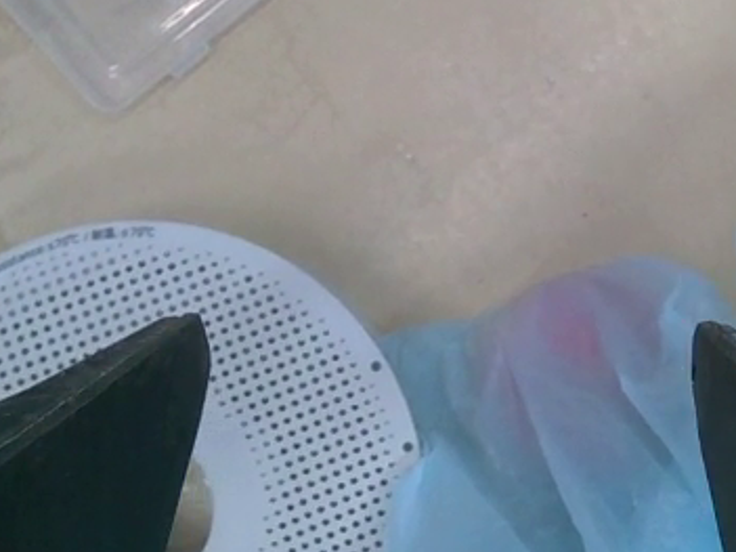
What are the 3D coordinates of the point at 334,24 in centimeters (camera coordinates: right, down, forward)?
(-1.4, -11.1, 39.4)

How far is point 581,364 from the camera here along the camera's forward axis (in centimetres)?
27.9

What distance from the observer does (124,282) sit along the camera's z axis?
0.326 m

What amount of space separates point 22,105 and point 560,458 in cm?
27.3

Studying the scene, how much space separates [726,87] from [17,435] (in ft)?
1.189

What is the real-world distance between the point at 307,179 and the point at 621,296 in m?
0.157

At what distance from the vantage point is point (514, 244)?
387mm

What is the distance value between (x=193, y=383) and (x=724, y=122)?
0.314 m

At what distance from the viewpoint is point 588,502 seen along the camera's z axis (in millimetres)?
252

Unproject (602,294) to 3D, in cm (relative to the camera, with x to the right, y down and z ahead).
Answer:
(7.8, 0.6, 29.3)

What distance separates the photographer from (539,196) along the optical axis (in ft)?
1.270

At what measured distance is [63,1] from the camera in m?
0.399

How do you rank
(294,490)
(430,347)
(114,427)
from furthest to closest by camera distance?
(430,347), (294,490), (114,427)

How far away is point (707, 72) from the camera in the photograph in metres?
0.386

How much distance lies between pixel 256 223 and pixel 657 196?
0.572 ft

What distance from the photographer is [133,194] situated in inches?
15.52

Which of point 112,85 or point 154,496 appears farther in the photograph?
point 112,85

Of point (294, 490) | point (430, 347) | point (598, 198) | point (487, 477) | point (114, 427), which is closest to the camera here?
point (114, 427)

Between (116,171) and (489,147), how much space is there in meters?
0.159

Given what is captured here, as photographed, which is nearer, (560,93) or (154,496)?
(154,496)

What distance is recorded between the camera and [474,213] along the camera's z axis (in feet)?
1.274

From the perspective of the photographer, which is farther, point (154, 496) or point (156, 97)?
point (156, 97)

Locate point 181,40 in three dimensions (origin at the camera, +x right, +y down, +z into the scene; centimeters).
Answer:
(-7.9, -10.2, 39.6)
